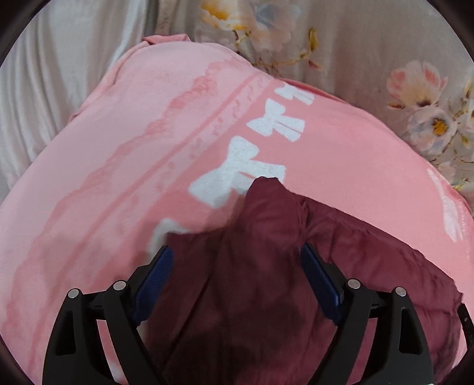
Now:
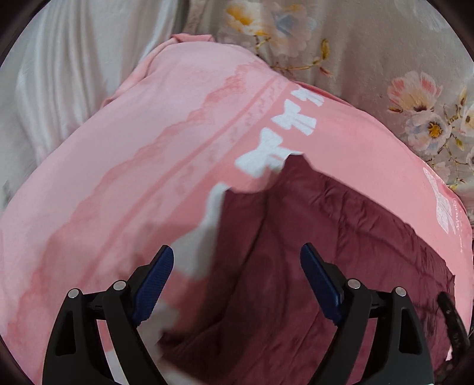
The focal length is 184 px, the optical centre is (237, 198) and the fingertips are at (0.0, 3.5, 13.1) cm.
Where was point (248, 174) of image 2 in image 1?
[206, 203]
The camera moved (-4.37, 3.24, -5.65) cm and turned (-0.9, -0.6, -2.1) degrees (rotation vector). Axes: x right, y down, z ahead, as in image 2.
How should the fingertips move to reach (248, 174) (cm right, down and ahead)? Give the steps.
In image 1: (206, 203)
Lens distortion: small
Corrected for the turn = (206, 203) rotated by (0.9, 0.6, 2.1) degrees = (208, 199)
Disparity in x = 208 - 248 = -40 px
Pixels from centre = 208 - 237 = -29 px
Depth = (focal length * move right - pixels from centre * move ahead) / disparity = (184 * (-4.37) - (-29) * (-5.65)) / (-40) = (-804.08 - 163.85) / (-40) = -967.93 / (-40) = 24.2 cm
Right of the camera = (x - centre x) * depth / focal length = (248 - 237) * 24.2 / 184 = 1.4 cm
Down from the camera = (y - centre y) * depth / focal length = (174 - 198) * 24.2 / 184 = -3.2 cm
From the fingertips = (right, down, depth) - fingertips = (1.4, -3.2, 24.2) - (0.0, 3.5, 13.1) = (1.4, -6.7, 11.1) cm
Would the fingertips close on that exact spot? no
